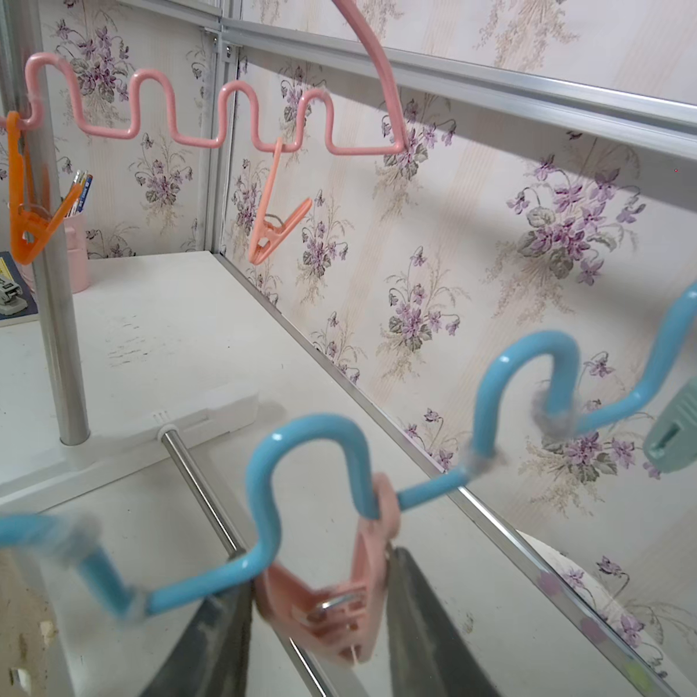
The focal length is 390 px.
the pink clip at (331, 603) left/right from fingers = 0.4 cm right
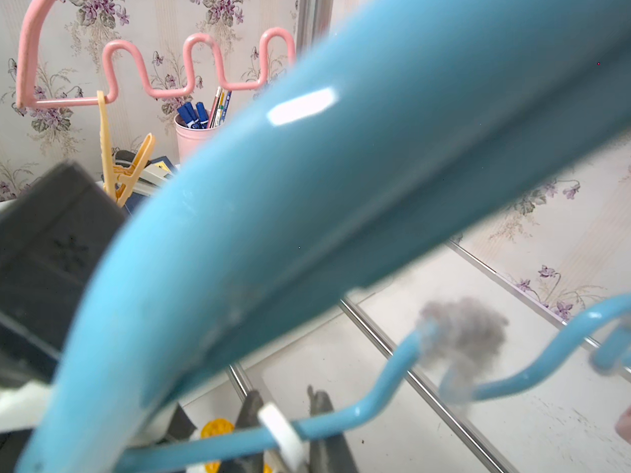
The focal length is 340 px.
the white clip at (280, 432) left/right from fingers = 0.1 cm left
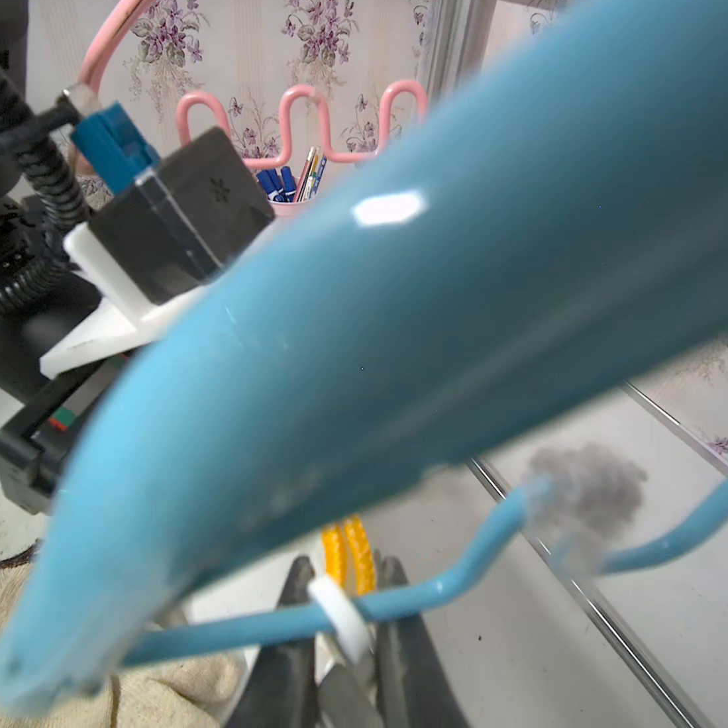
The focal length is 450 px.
the white clip at (338, 610) left/right from fingers = 0.1 cm left
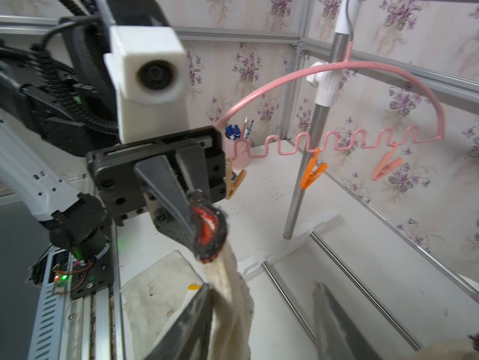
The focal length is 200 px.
the orange peg at (313, 175) left/right from fingers = 9.4 cm right
